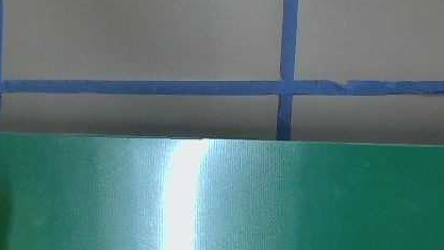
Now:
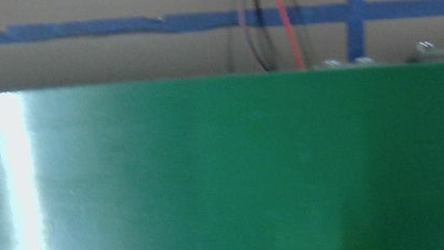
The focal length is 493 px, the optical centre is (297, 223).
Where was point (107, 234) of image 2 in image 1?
out of view
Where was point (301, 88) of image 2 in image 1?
out of view
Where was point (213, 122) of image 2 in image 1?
out of view
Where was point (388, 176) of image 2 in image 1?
out of view
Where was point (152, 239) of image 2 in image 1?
out of view
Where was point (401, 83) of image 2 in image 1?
out of view
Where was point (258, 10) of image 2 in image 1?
out of view
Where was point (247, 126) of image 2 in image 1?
out of view
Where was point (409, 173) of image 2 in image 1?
out of view
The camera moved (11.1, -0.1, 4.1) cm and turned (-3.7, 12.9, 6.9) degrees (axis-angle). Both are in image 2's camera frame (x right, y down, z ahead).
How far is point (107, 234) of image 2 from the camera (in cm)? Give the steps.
Match in image 1: out of view, so can't triangulate
Depth ≈ 22.4 cm
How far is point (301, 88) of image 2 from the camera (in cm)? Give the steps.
Match in image 1: out of view, so can't triangulate
Depth ≈ 20.9 cm
